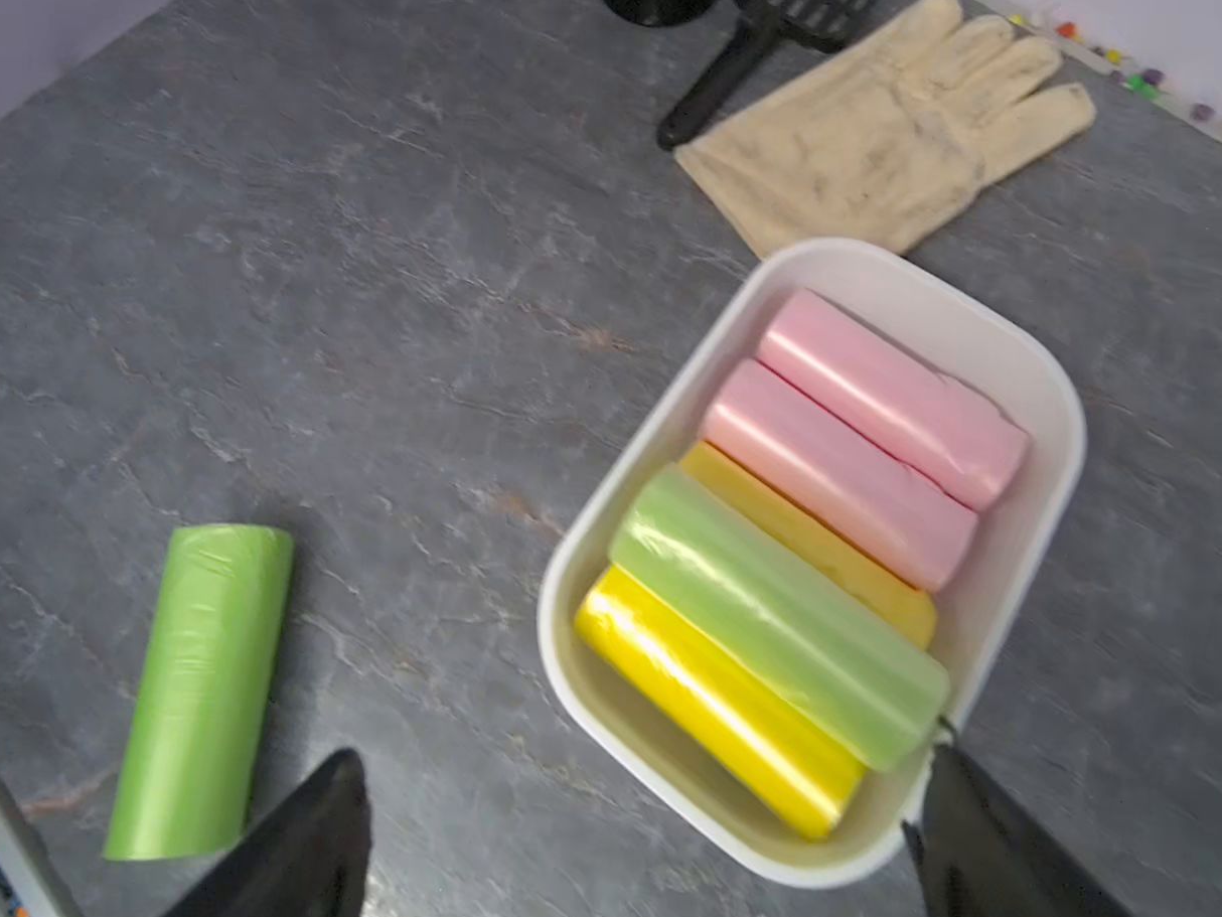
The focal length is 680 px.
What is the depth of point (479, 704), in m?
0.319
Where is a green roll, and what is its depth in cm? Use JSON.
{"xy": [227, 565], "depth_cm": 30.6}
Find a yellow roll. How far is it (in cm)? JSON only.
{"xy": [798, 770], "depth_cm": 26.3}
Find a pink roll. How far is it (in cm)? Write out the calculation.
Position in the image: (765, 422)
Opposite edges: (720, 390), (960, 560)
Apparent span = √((960 − 720)² + (560 − 390)²) = 294 px
Actual span ≈ 12.6 cm
Depth = focal length × actual span ÷ apparent span = 680 × 12.6 ÷ 294 = 29.1 cm
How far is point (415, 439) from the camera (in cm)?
36.4
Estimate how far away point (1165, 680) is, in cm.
32.0
